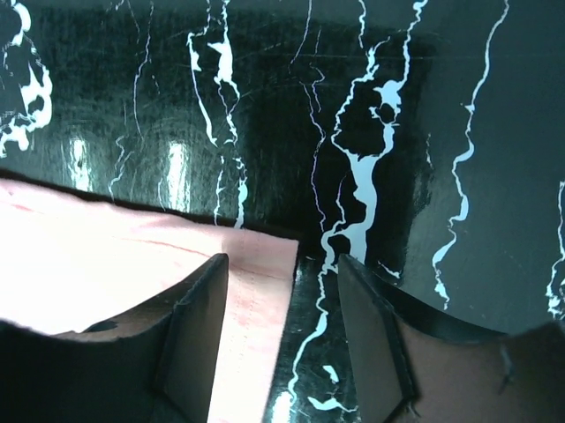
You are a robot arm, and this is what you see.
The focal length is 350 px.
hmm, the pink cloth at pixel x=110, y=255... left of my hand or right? Left.
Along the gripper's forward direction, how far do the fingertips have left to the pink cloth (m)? ~0.016 meters.
